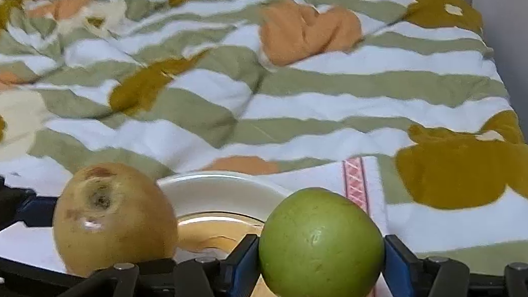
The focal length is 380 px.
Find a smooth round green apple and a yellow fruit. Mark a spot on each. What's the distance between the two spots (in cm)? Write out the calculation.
Smooth round green apple: at (320, 249), depth ≈ 11.8 cm
Yellow fruit: at (114, 215), depth ≈ 15.5 cm
Difference across the image ≈ 9.6 cm
Depth difference = 15.5 - 11.8 = 3.7 cm
Total distance = sqrt(difference across the image^2 + depth difference^2) = sqrt(9.6^2 + 3.7^2) = 10.3 cm
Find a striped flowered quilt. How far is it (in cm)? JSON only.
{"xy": [151, 70], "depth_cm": 67.1}
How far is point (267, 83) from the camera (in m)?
0.69
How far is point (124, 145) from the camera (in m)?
0.53
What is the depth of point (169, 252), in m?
0.18
